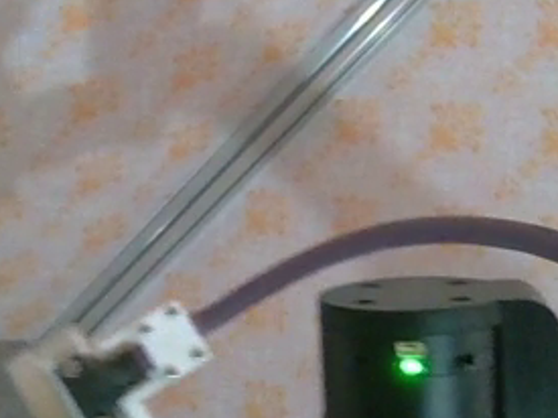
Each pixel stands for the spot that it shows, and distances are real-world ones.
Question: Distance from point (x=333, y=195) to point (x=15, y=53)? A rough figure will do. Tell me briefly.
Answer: About 13 inches apart.

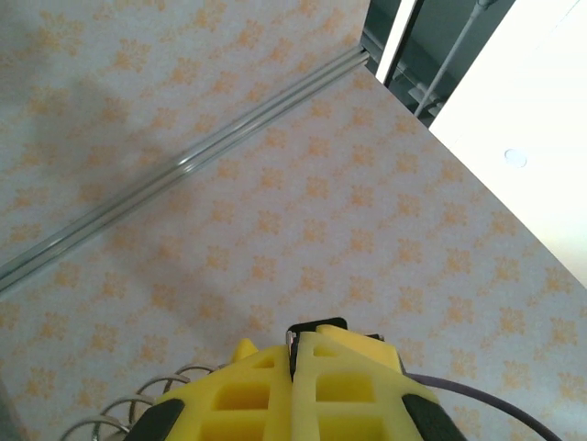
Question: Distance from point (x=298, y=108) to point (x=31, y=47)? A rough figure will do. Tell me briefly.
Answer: About 20 inches apart.

